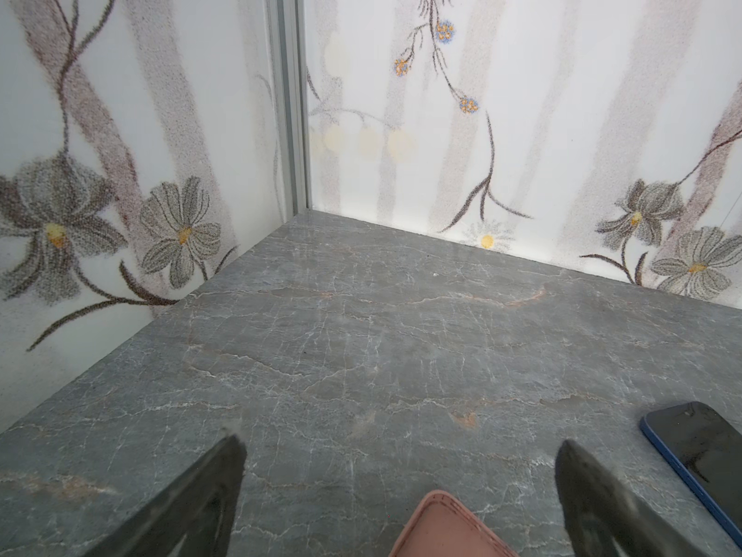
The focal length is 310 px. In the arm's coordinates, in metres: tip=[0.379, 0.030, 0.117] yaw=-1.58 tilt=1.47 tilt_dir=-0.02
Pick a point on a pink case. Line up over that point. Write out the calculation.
Pink case: at (445, 528)
Going straight down, the gripper lands: below the image
Gap right in the image ~ 0.041 m
Gap up in the image ~ 0.024 m
Image right, in the arm's axes = (cos(yaw), sin(yaw)) = (cos(-1.58), sin(-1.58)) = (-0.009, -1.000)
Image up, in the arm's axes = (-sin(yaw), cos(yaw)) = (1.000, -0.009)
Move = gap right * image right + gap up * image up = 0.041 * (-0.009, -1.000) + 0.024 * (1.000, -0.009) = (0.024, -0.041) m
New position = tip + move = (0.379, 0.030) + (0.024, -0.041) = (0.403, -0.011) m
Length of the move = sqrt(0.024**2 + (-0.041)**2) = 0.048 m
Lined up before the move (within 0.02 m)? 0.048 >= 0.02, so no
